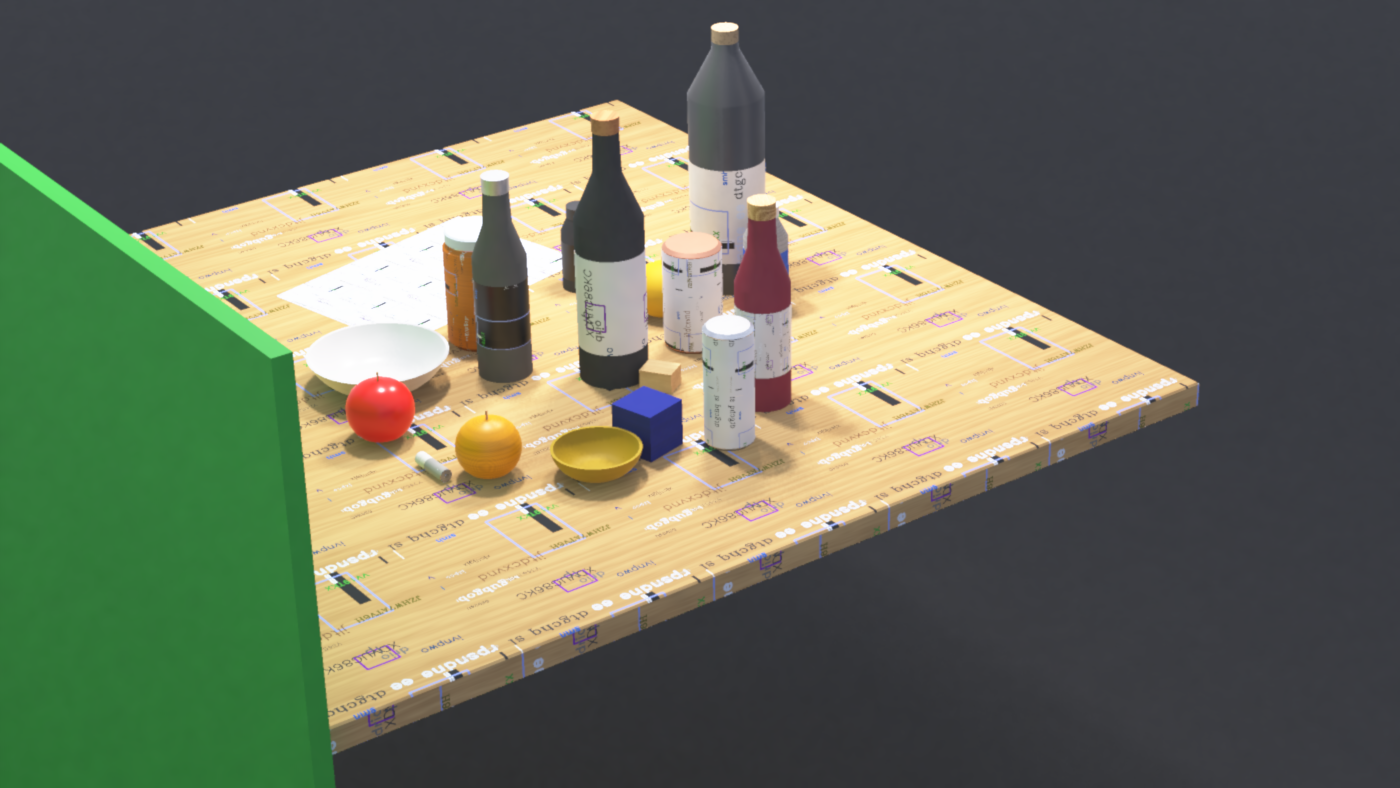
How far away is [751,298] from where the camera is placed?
2.794 m

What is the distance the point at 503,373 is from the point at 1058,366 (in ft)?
1.984

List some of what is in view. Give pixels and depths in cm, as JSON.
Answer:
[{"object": "can", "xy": [690, 288], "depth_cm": 293.8}]

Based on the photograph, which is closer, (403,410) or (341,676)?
(341,676)

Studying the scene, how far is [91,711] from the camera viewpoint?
9.146 ft

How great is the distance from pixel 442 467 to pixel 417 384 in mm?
174

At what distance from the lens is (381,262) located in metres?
3.214

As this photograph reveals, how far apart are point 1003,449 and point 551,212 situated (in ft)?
2.654

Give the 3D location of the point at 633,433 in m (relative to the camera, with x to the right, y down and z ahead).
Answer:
(-0.068, 0.041, 2.758)

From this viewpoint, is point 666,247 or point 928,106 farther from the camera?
point 928,106

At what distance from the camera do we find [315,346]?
2929mm

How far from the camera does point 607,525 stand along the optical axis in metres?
2.643

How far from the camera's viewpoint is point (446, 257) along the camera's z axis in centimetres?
295.2

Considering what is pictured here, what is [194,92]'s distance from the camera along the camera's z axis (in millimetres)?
6028

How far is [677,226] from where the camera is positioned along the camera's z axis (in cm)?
329.4

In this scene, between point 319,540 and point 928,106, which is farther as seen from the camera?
point 928,106

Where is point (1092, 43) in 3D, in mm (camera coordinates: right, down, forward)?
(905, -808, 6204)

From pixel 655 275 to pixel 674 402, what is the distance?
0.303 m
